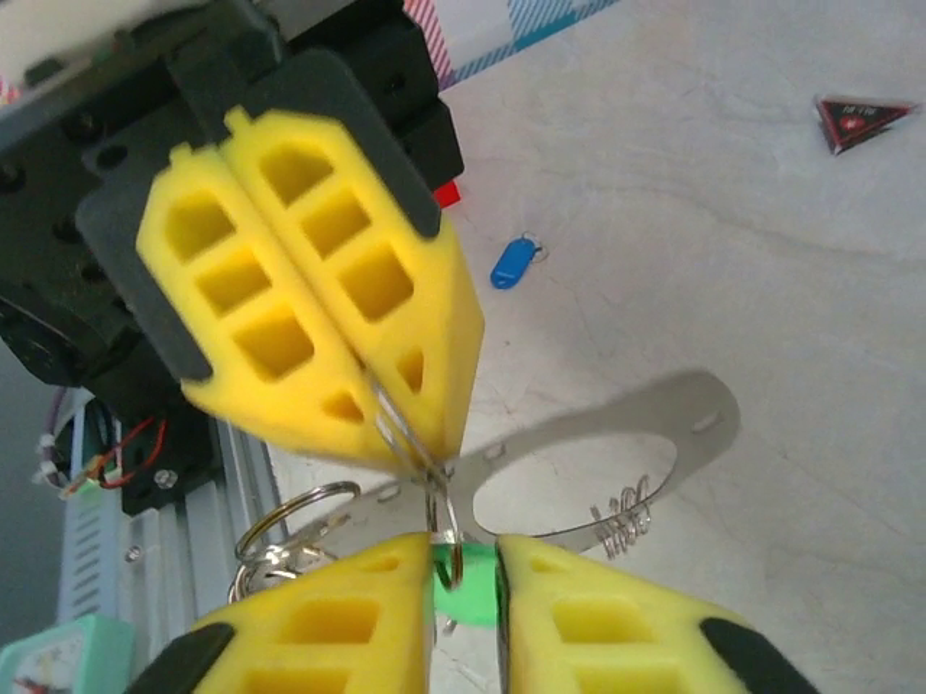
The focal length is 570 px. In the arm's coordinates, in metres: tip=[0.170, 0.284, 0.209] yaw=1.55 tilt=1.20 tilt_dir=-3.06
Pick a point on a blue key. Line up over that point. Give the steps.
Blue key: pixel (512, 263)
Spot straight below the gripper: below the image
Error right in the image ≈ -0.009 m
Error up in the image ≈ 0.289 m
Image right, in the arm's axes = (cos(yaw), sin(yaw)) = (cos(1.55), sin(1.55)) = (0.021, 1.000)
Image up, in the arm's axes = (-sin(yaw), cos(yaw)) = (-1.000, 0.021)
Move = error right × image right + error up × image up = -0.009 × (0.021, 1.000) + 0.289 × (-1.000, 0.021) = (-0.289, -0.003) m
New position = tip + move = (0.170, 0.284) + (-0.289, -0.003) = (-0.119, 0.281) m
Length of the move = √((-0.289)² + (-0.003)²) = 0.289 m
Lined up already (within 0.02 m)? 0.289 ≥ 0.02, so no
